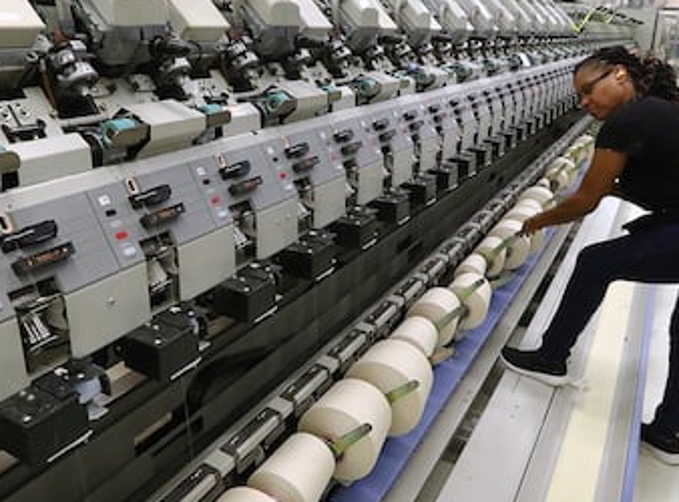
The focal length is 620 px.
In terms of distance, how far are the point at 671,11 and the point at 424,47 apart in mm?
27108

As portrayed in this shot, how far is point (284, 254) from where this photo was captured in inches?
97.2

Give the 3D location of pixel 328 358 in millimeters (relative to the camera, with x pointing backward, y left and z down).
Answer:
(-2502, 55, 427)

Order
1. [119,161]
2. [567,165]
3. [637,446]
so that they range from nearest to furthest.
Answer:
[119,161] < [637,446] < [567,165]

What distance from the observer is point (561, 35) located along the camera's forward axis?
1012 centimetres

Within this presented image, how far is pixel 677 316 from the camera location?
280 centimetres

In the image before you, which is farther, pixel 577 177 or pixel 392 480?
pixel 577 177

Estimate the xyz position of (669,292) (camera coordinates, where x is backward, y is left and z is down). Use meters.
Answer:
(-4.62, -2.19, 0.27)

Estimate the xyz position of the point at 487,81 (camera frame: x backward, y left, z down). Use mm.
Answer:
(-5476, -1224, -1455)

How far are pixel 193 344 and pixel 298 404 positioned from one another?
0.57 metres

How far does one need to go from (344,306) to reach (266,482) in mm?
1416

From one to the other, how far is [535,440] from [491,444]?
0.66 ft

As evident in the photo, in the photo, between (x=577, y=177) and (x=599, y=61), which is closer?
(x=599, y=61)

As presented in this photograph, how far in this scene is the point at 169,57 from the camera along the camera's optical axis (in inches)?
84.7

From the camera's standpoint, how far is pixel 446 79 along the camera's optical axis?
4604 mm

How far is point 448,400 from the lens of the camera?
291 cm

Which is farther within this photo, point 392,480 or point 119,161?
point 392,480

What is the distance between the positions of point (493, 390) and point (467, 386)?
172mm

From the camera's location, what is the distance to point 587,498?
2418mm

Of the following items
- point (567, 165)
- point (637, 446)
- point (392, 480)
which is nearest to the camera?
point (392, 480)

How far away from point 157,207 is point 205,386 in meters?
0.70

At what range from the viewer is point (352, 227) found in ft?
9.06

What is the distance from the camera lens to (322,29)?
2.99 meters
